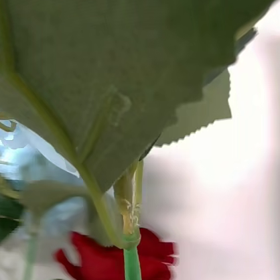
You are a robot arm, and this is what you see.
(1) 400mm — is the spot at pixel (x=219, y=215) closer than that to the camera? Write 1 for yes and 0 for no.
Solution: 1
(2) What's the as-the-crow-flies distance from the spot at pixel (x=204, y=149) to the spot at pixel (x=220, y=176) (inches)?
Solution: Roughly 1.1in in a straight line.
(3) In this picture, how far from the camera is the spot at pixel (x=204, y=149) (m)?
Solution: Its depth is about 0.238m.
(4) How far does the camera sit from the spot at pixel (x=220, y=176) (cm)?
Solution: The depth is 22.7cm.
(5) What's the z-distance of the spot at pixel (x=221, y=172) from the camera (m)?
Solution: Its depth is about 0.228m.
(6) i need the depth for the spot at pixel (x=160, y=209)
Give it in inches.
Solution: About 9.5in.
